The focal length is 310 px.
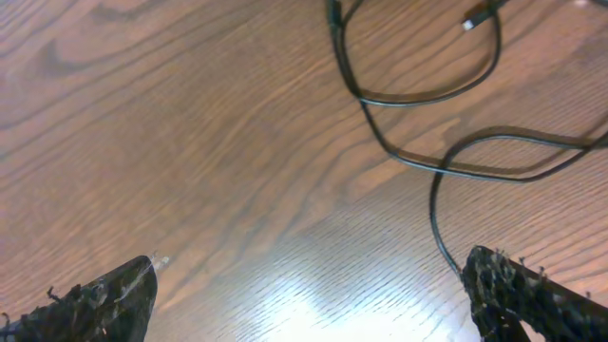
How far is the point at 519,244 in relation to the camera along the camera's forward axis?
27.2 centimetres

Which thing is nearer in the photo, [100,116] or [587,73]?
[587,73]

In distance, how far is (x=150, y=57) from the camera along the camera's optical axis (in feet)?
0.969

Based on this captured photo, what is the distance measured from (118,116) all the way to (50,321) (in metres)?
0.290

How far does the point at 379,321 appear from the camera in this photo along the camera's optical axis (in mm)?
293

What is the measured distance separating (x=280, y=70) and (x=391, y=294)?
233 mm

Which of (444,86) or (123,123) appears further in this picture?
(123,123)

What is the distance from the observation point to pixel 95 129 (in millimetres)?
309

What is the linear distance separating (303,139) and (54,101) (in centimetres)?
25.8

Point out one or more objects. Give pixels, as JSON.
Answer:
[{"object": "thin black cable", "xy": [416, 103]}]

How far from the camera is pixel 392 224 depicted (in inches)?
11.17

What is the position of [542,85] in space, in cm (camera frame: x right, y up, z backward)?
(20.5, 7.2, -25.9)

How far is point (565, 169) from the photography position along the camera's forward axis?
0.861 ft

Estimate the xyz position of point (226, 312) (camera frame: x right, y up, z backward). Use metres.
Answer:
(-0.075, -0.144, -0.311)

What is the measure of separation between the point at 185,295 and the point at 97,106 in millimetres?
211

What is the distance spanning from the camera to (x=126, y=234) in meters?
0.315

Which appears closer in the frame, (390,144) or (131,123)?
(390,144)

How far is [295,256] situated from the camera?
0.974 ft
